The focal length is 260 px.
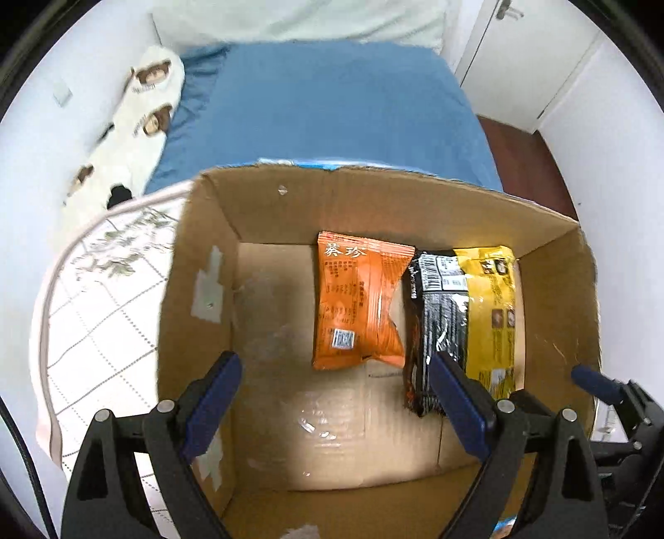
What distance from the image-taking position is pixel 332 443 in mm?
196

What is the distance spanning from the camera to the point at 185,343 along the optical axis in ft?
0.44

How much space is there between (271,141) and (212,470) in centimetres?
79.6

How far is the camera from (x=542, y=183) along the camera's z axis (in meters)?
1.26

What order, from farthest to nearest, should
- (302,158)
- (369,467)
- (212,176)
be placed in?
(302,158) → (369,467) → (212,176)

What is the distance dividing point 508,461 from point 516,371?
258mm

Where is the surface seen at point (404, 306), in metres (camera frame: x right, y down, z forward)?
(0.064, 0.023, 0.226)

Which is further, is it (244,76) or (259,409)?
(244,76)

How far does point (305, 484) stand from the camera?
0.601ft

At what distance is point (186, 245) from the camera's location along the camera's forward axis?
0.428 feet

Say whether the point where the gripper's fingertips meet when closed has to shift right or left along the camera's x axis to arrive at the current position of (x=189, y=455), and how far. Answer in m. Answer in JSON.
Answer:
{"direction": "left", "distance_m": 0.044}

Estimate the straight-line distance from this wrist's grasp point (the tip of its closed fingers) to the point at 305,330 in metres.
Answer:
0.09

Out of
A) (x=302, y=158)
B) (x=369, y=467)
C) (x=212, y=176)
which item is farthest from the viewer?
(x=302, y=158)

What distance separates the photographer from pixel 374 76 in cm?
77.0

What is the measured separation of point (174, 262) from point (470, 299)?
0.742 ft

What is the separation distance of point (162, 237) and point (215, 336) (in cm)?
14.1

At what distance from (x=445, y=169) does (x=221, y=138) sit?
28.42 inches

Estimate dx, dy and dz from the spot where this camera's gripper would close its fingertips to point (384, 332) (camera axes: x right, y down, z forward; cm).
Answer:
(3.9, 0.5, 6.4)

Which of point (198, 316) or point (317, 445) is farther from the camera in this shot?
point (317, 445)

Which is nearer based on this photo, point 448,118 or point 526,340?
point 526,340

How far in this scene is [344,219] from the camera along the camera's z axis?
0.628 ft

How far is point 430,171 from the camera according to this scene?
26.20 inches

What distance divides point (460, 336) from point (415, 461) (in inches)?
5.28

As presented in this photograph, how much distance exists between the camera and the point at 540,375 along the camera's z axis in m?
0.20

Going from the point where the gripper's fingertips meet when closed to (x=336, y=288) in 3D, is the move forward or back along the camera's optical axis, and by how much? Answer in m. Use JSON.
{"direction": "forward", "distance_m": 0.079}

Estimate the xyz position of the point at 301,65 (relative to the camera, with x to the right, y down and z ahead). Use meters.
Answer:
(-0.135, -0.904, 0.772)

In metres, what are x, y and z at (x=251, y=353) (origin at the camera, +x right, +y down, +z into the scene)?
(-0.072, 0.062, 0.207)
